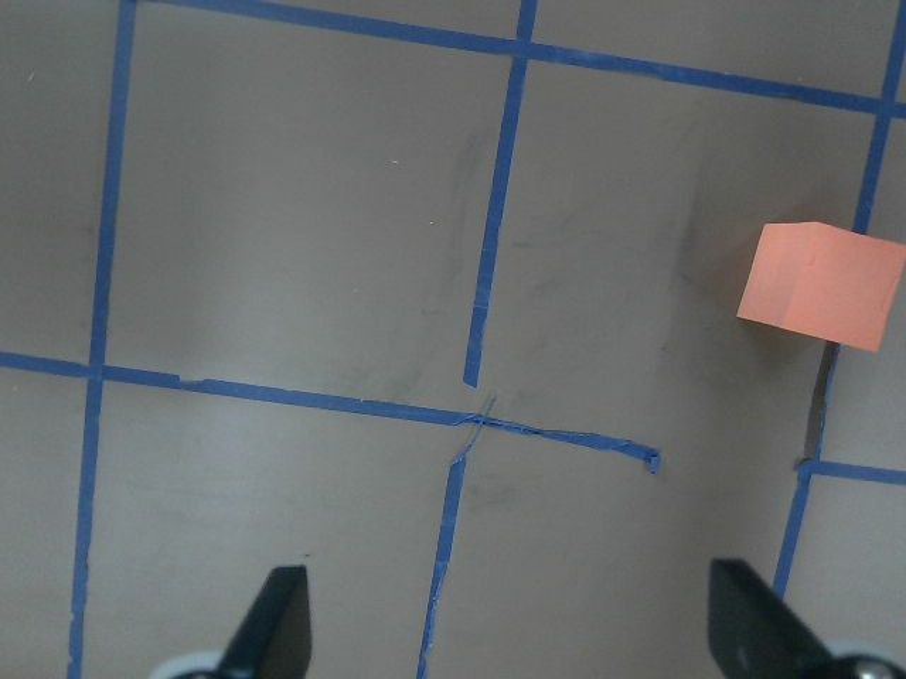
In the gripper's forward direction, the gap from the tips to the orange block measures 22.3 cm.
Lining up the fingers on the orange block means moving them 19.5 cm to the right and 6.9 cm up.
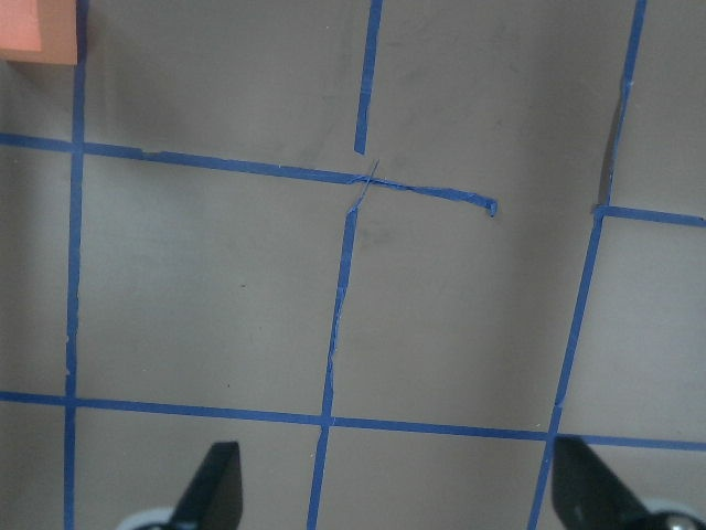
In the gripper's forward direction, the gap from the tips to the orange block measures 23.1 cm.
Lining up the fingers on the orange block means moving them 24.6 cm to the left and 20.9 cm up.
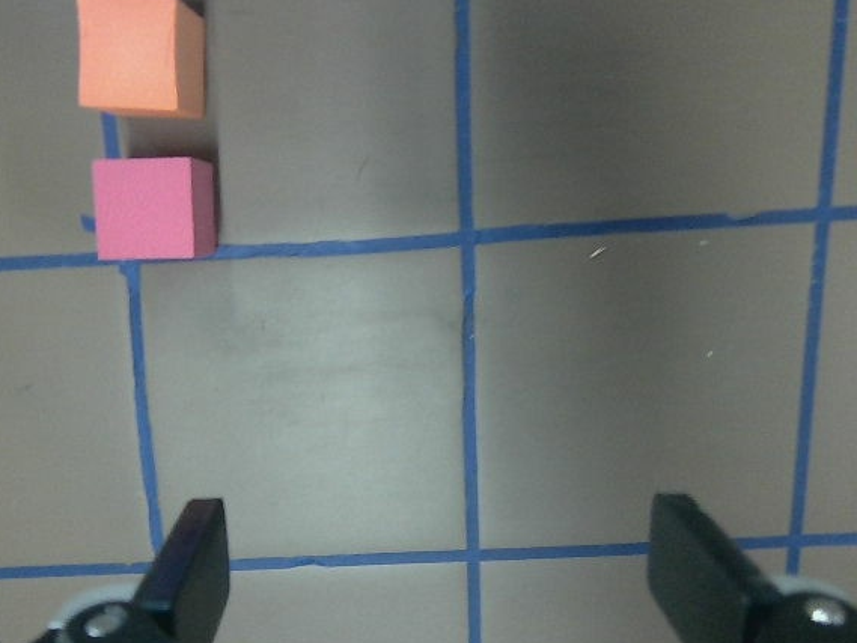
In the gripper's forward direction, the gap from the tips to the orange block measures 27.9 cm.
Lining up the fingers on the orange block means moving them 15.9 cm to the left and 15.2 cm up.
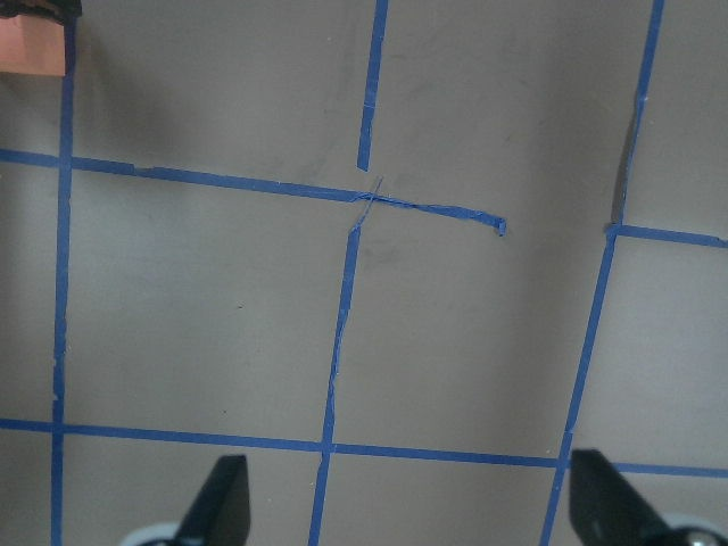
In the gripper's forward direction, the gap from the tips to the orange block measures 22.8 cm.
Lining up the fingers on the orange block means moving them 25.0 cm to the left and 20.0 cm up.
